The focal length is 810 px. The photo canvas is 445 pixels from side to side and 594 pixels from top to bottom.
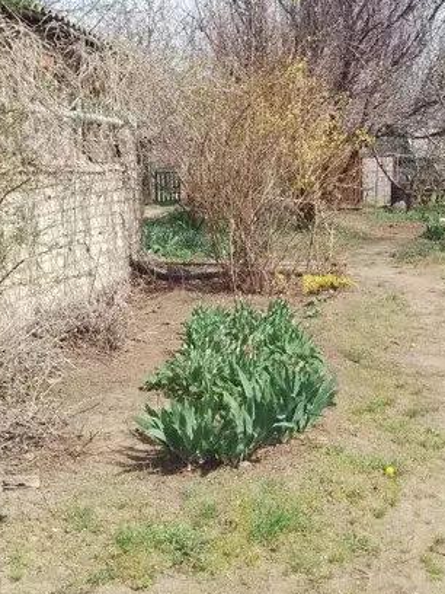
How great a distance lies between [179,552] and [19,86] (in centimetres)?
292

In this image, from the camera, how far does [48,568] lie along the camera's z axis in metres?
3.81

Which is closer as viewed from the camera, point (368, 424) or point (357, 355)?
point (368, 424)

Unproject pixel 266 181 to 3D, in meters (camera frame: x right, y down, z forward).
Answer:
(0.55, -1.43, 9.94)

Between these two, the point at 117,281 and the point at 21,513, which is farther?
the point at 117,281

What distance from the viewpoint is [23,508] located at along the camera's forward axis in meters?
4.40

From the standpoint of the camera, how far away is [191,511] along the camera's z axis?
4.29 m

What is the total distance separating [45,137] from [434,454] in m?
3.26

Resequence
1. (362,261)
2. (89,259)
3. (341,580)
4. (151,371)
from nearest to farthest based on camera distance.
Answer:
(341,580) → (151,371) → (89,259) → (362,261)

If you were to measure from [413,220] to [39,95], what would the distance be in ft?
58.6

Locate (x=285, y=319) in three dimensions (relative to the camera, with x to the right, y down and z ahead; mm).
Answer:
(558, 196, 7068)

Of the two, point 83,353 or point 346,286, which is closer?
point 83,353

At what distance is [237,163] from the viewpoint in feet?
32.5

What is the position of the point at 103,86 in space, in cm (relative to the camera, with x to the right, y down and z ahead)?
(-129, -230, 889)

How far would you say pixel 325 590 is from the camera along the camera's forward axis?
3567 millimetres

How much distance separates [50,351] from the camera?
18.5ft

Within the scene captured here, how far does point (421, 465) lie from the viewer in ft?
16.4

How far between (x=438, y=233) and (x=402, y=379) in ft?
36.2

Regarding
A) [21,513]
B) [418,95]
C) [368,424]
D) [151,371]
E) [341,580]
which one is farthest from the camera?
[418,95]

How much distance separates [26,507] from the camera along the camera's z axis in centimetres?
442

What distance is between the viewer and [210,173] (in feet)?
33.5

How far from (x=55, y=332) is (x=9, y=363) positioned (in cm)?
127

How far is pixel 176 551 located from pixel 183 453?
0.97m
